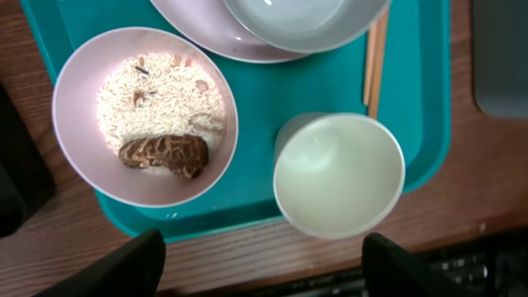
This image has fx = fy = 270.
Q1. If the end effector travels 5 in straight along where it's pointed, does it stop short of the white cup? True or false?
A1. false

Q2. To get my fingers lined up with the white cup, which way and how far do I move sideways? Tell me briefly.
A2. 2.2 in right, more or less.

